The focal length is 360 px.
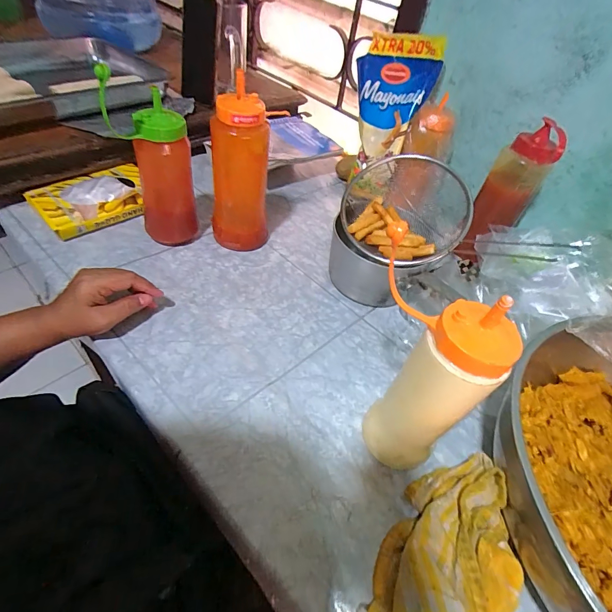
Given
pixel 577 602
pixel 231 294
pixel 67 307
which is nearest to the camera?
pixel 577 602

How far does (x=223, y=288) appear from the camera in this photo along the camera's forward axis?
51.5cm

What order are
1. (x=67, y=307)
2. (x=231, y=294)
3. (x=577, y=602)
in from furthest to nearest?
(x=231, y=294)
(x=67, y=307)
(x=577, y=602)

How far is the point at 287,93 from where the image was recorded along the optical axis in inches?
33.72

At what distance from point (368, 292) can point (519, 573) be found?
0.329 m

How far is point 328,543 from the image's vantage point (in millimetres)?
318

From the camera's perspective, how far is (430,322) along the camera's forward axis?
0.281m

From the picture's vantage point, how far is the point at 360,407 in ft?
1.377

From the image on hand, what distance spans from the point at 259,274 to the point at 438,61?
0.445 metres

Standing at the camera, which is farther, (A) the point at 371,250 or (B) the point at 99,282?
(A) the point at 371,250

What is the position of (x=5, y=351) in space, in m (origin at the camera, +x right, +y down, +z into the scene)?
(-0.316, 0.048, 0.378)

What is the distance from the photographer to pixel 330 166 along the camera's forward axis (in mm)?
794

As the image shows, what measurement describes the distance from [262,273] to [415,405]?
0.318 metres

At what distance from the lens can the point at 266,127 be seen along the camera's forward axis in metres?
0.463

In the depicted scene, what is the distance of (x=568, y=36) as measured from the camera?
18.69 inches

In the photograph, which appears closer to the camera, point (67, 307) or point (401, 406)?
point (401, 406)

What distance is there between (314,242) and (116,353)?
348mm

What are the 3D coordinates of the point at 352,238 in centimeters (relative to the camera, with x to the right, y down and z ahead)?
(6.6, -9.5, 50.4)

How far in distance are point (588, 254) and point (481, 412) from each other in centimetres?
25.8

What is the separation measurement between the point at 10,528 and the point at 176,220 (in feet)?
1.263

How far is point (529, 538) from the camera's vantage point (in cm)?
29.7

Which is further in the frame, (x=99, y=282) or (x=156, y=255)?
(x=156, y=255)

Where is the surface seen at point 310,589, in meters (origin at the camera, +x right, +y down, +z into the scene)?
(0.004, 0.233, 0.295)
